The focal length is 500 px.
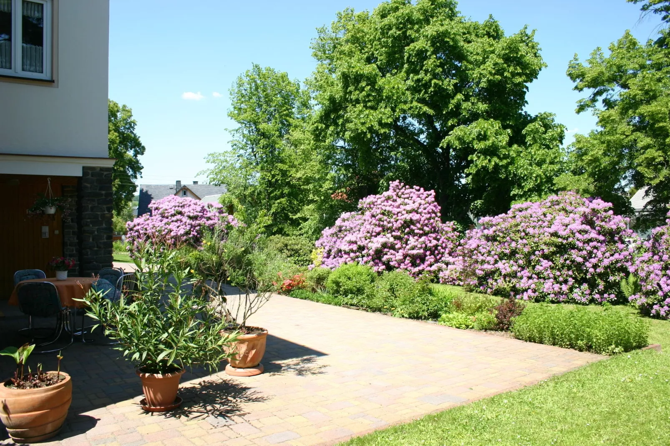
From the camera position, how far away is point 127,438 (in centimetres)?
427

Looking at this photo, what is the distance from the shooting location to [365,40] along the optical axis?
1969 centimetres

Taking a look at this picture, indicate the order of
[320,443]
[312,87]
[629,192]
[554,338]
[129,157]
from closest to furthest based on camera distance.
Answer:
[320,443]
[554,338]
[629,192]
[312,87]
[129,157]

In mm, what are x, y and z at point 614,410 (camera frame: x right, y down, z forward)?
(2769, 1863, 4918)

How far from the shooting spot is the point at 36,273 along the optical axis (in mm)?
8695

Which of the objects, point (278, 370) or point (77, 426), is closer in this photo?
point (77, 426)

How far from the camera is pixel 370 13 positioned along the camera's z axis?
21.0 m

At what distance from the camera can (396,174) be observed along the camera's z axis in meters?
18.8

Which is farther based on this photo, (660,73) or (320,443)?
(660,73)

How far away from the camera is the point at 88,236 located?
10109mm

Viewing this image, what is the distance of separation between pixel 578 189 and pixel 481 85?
16.5 ft

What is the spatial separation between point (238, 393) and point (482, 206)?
13818 millimetres

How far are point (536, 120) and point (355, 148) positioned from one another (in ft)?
21.6

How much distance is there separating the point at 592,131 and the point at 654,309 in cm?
553

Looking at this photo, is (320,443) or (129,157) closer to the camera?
(320,443)

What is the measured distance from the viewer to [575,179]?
1363cm

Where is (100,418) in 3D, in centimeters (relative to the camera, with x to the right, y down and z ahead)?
(-225, 188, 477)

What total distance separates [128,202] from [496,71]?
116 feet

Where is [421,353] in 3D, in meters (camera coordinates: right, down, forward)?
(1.33, 2.01, 7.63)

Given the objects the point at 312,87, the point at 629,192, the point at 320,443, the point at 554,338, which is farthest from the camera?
the point at 312,87

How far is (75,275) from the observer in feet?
34.4

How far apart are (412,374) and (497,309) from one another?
145 inches

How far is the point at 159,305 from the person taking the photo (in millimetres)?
5125
